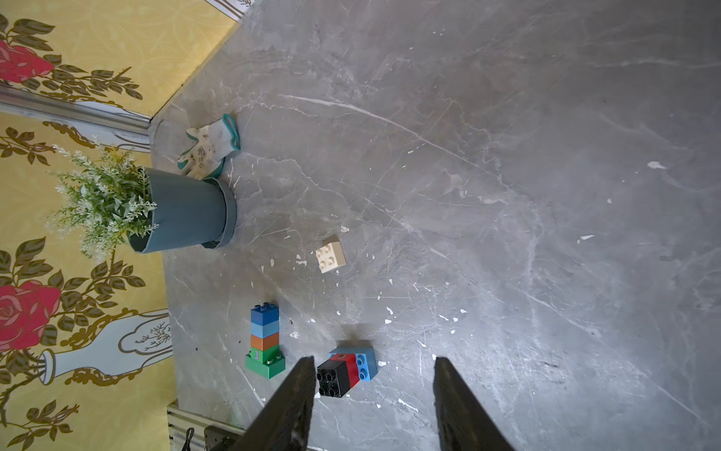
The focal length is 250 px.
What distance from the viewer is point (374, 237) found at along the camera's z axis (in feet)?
1.104

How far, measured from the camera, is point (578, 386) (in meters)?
0.229

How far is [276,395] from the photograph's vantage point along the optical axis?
7.4cm

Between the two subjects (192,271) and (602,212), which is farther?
(192,271)

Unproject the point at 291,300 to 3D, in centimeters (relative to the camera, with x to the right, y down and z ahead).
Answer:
(-12.6, 11.4, 41.9)

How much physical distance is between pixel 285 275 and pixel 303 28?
374 millimetres

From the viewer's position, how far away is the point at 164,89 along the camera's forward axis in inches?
24.99

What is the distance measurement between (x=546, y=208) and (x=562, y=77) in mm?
113

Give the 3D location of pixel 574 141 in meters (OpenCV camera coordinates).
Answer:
(0.186, -0.072, 0.230)

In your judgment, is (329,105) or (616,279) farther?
(329,105)

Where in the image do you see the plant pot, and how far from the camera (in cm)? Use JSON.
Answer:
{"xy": [187, 212], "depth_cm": 42.9}

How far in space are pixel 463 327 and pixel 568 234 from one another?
133mm

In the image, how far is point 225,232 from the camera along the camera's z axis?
1.595ft

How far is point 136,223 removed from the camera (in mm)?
384

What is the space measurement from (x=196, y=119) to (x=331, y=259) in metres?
0.492

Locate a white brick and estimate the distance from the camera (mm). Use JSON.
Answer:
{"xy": [330, 256], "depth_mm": 352}

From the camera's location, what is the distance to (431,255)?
0.298m

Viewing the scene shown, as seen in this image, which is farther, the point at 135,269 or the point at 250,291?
the point at 135,269

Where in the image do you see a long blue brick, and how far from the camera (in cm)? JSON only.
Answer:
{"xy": [367, 362], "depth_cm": 32.2}

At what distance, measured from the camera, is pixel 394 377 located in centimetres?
32.3
